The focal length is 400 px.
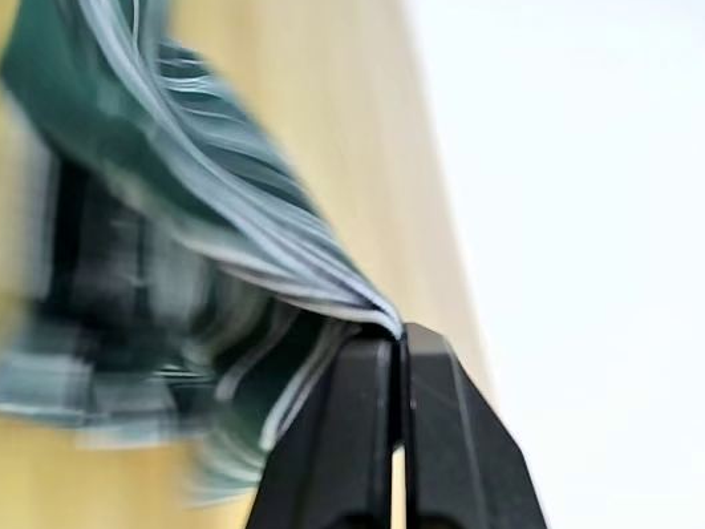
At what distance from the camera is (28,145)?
0.640 feet

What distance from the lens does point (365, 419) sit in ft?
0.199

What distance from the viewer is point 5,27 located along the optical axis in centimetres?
20.1

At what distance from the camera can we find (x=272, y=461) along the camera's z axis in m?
0.057

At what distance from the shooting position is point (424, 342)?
76 mm

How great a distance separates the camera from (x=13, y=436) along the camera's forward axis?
6.41 inches

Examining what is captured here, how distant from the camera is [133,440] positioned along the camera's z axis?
0.604 ft
